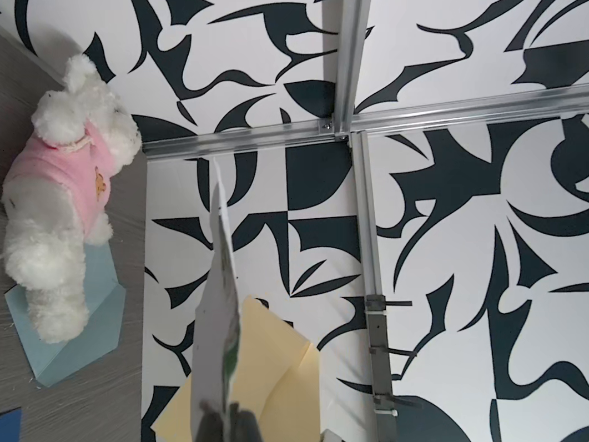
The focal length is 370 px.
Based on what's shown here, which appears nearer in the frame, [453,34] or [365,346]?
[453,34]

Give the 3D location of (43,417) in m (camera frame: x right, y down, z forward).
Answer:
(-0.310, 0.228, 0.405)

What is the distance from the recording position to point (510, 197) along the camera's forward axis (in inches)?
30.39

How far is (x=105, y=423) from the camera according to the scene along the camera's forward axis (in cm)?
54.0

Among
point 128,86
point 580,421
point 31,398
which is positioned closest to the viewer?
point 31,398

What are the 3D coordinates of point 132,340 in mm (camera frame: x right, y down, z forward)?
(-303, 208, 646)

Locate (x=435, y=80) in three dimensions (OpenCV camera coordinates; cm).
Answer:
(22.7, -22.1, 69.1)

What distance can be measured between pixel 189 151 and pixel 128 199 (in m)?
0.18

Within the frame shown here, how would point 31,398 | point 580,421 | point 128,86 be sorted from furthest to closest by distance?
point 580,421
point 128,86
point 31,398

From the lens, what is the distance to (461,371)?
2.358ft

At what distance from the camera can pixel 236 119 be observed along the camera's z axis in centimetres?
74.0

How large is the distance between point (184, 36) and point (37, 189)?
0.28 m

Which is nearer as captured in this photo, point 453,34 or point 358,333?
point 453,34

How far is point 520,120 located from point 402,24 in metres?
0.39

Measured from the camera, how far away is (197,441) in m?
0.08

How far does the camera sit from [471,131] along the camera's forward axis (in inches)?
31.44

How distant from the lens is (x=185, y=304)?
760mm

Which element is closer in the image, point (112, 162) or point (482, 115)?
point (112, 162)

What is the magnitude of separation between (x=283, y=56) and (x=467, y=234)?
0.46 metres

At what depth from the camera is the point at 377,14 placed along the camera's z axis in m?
0.51

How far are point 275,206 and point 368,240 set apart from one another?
194 mm

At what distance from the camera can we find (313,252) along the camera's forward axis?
0.77 m

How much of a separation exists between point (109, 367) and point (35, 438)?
174 mm
